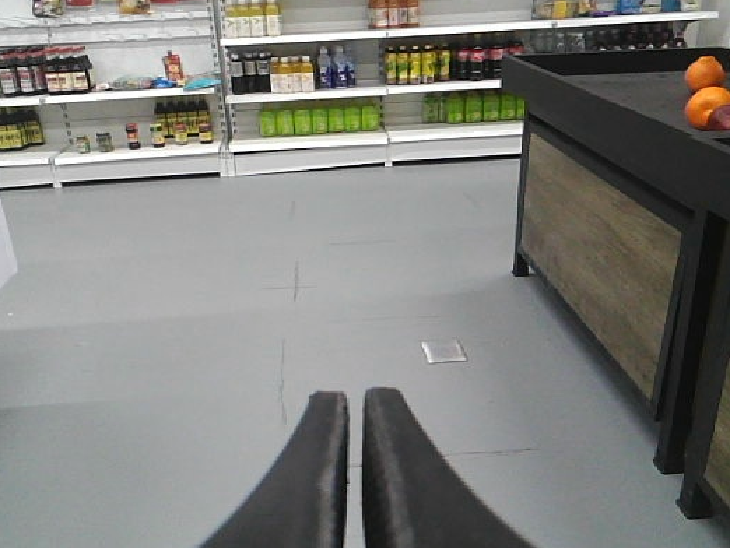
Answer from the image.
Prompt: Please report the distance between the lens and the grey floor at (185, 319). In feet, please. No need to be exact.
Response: About 8 feet

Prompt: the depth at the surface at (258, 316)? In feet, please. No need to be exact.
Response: About 8 feet

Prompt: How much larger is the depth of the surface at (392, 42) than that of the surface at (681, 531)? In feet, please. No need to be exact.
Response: About 9 feet

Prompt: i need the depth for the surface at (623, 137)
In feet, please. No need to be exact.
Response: About 5 feet

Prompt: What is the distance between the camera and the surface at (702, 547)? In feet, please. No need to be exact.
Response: About 4 feet

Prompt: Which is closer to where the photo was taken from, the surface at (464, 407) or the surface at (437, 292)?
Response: The surface at (464, 407)

